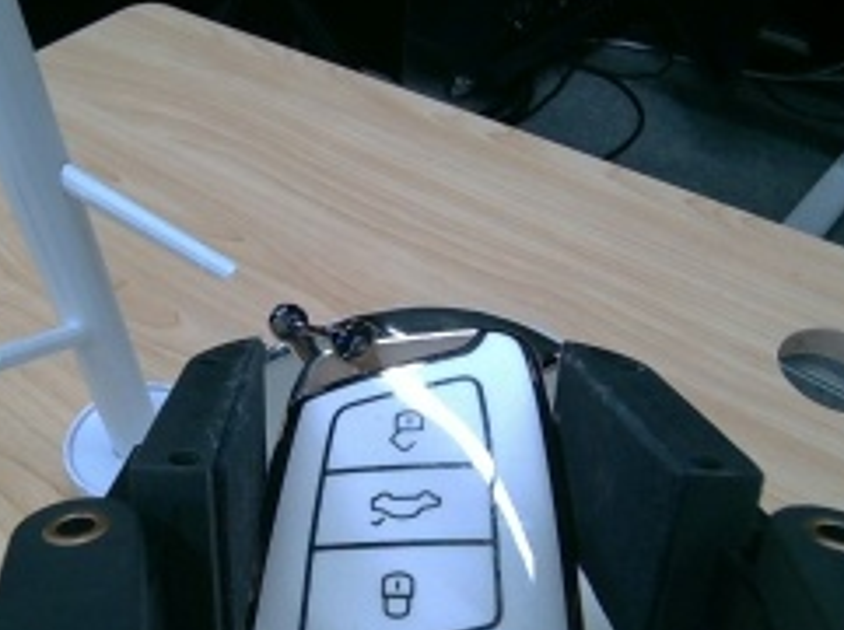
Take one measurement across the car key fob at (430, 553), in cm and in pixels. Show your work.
Physical size ≈ 3.6 cm
Opposite edges: (267, 553), (565, 553)
Apparent size = 565 - 267 = 298 px
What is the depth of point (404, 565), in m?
0.090
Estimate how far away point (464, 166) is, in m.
0.439
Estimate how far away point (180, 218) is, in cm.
41.7
